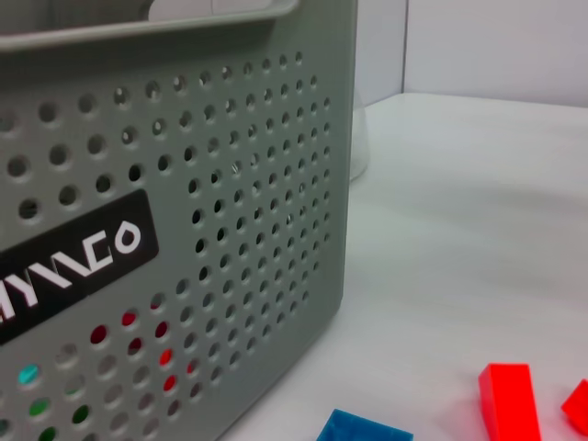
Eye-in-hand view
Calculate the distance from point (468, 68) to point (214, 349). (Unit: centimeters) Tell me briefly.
Looks like 69.3 cm.
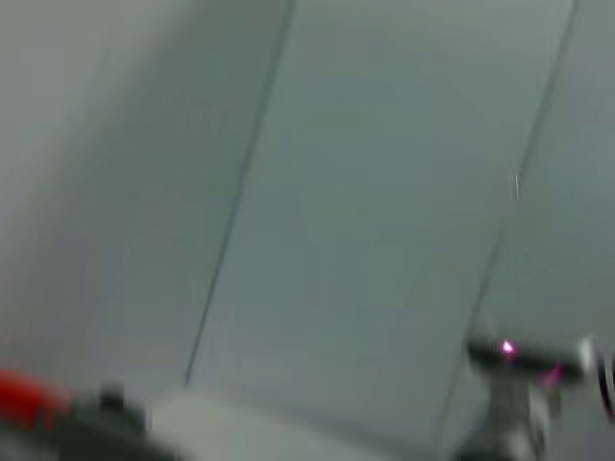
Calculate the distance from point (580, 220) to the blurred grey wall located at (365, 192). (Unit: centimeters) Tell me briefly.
Looks like 29.3 cm.
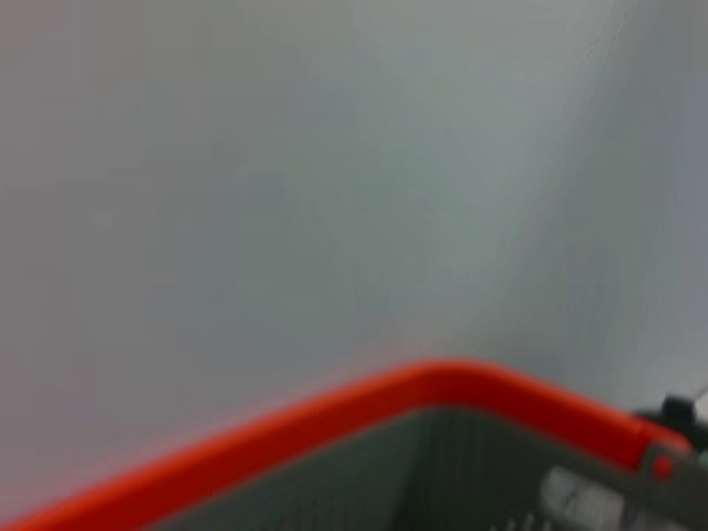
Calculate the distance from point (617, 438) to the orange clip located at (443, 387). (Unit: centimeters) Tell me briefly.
Looks like 9.3 cm.
